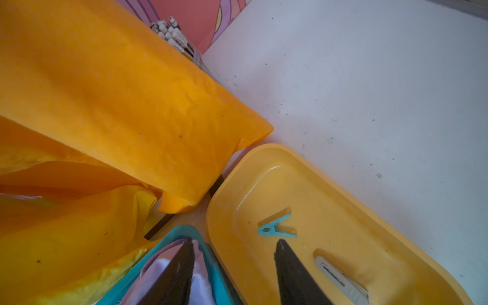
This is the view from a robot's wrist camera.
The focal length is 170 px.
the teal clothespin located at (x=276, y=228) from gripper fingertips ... 0.185 m
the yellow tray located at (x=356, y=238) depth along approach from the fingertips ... 0.084 m
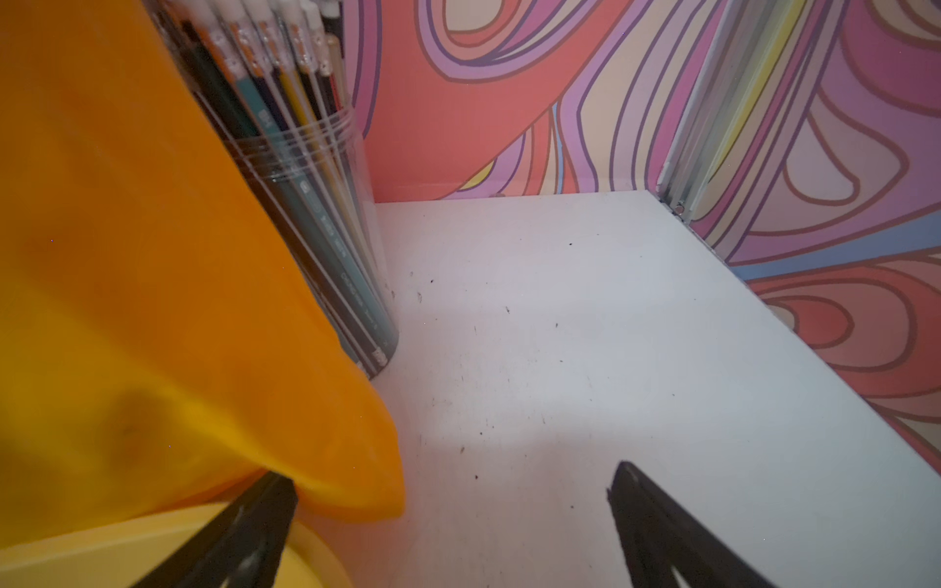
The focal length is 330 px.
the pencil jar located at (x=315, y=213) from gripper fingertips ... 0.120 m
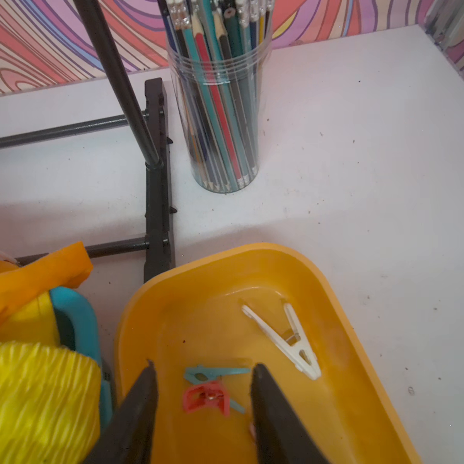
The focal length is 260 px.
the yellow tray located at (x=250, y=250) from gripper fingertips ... 0.129 m
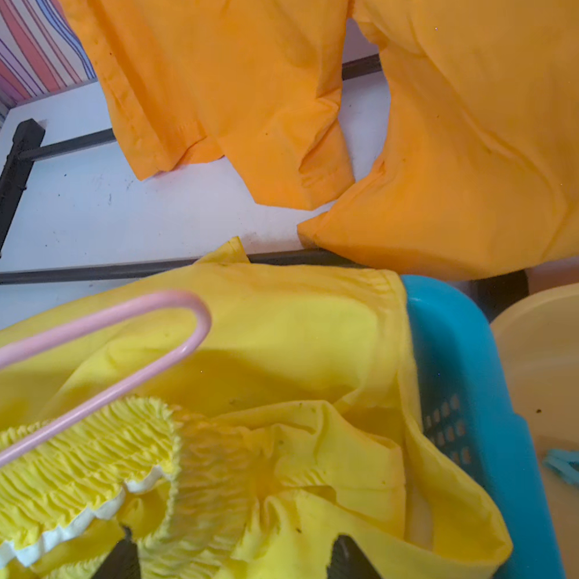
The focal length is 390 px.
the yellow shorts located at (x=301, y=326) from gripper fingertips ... 0.105 m
